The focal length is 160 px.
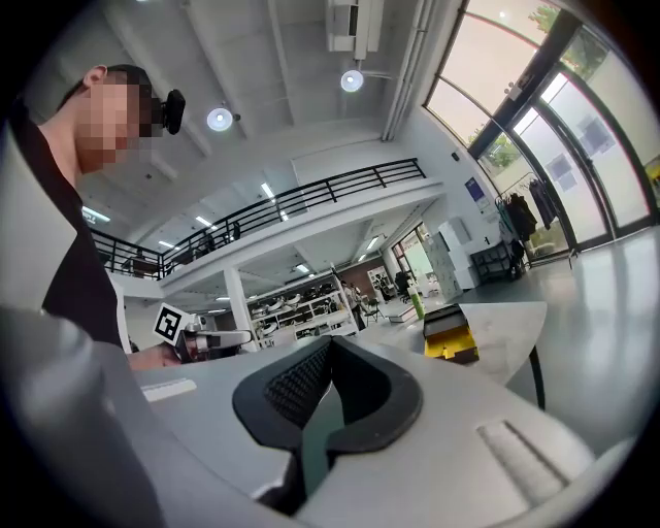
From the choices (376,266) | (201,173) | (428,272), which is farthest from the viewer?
(376,266)

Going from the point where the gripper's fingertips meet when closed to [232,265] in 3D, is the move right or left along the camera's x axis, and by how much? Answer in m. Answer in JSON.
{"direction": "left", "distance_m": 2.027}

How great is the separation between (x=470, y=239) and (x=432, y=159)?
81.60 inches

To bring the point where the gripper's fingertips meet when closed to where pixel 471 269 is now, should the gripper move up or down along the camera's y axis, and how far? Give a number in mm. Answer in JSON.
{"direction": "down", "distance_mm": 191}

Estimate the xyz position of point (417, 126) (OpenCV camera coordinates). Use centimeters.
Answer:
(206.3, -322.4, 284.9)

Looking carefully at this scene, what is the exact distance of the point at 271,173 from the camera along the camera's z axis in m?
3.777

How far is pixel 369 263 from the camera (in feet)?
22.439

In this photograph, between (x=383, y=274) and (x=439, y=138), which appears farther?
(x=383, y=274)

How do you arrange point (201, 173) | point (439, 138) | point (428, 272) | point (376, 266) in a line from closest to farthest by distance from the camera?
point (439, 138), point (201, 173), point (428, 272), point (376, 266)

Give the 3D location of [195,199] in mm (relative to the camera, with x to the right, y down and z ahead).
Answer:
(-3897, -1658, 3415)

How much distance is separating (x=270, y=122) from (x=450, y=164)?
14.527 feet

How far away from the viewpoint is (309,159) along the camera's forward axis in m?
3.599

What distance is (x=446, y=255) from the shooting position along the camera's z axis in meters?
3.246

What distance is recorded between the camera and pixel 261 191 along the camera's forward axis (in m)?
4.328

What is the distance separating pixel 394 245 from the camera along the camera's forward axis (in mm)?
6075

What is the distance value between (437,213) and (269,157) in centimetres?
457.2

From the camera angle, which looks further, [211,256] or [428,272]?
[428,272]

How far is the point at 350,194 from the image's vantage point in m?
3.368

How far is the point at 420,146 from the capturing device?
3.142 metres

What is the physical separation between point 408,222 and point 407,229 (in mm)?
355

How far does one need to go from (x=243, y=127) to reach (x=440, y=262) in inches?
235.45

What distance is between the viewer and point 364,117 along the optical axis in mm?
3550

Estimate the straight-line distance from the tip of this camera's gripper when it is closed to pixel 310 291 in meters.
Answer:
3.452

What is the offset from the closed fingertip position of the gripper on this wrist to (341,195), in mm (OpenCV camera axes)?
(207, -1439, 3200)

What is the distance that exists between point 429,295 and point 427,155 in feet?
13.534

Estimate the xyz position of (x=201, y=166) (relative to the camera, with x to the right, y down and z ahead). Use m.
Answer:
(-3.812, -2.659, 3.332)
